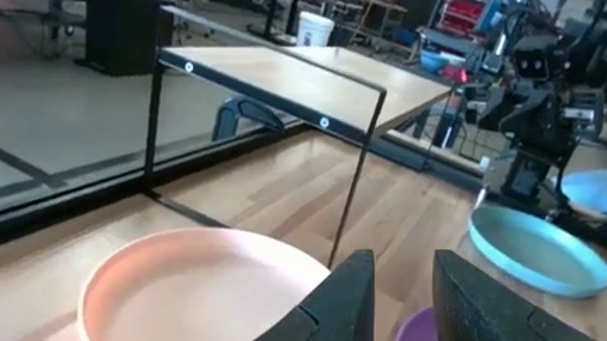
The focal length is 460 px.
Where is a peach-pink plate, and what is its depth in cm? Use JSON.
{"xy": [190, 292], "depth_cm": 34.9}
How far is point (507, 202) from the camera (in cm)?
73.9
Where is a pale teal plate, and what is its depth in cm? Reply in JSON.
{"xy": [538, 252], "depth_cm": 60.7}
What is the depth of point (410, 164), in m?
0.791
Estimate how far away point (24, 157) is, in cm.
211.9
